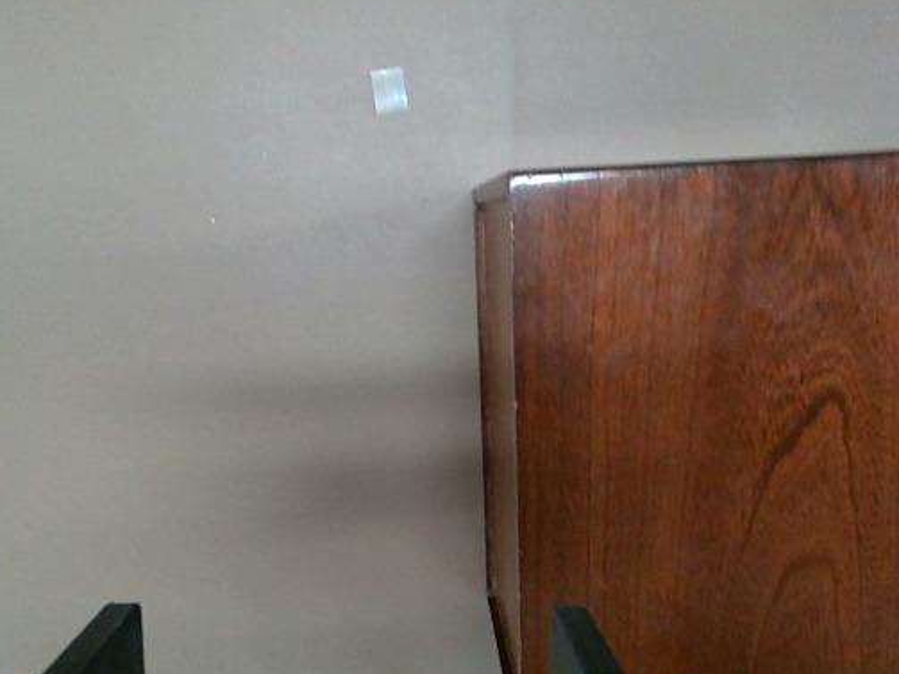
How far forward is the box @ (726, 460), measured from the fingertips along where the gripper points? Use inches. Around 7.2 inches
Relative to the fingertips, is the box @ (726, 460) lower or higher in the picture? Higher
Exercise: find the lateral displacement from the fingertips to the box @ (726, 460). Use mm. 178 millimetres right
